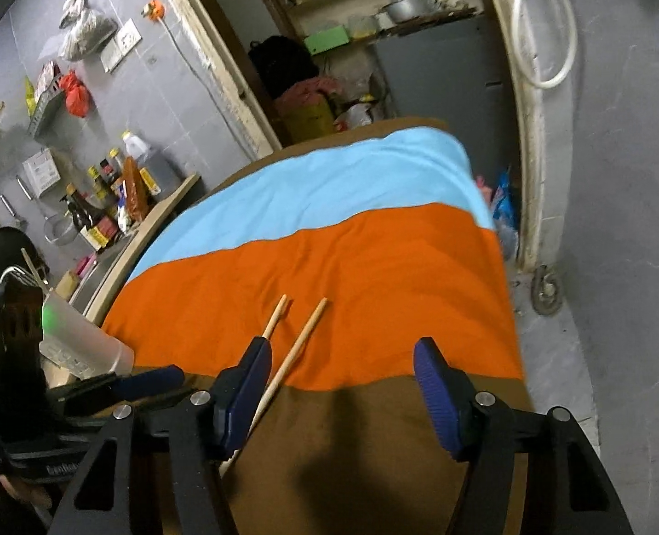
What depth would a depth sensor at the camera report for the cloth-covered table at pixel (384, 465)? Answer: 11.1 cm
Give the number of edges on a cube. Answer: Twelve edges
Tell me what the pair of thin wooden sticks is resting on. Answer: The wooden sticks are resting on the striped cloth.
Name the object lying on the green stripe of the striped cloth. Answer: The cloth has no green stripe; its stripes are light blue, orange and brown, and a pair of chopsticks lies across the orange and brown ones.
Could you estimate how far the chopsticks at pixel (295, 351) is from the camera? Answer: 18.0 cm
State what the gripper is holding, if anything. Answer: The gripper isn't holding anything; its jaws are open and empty.
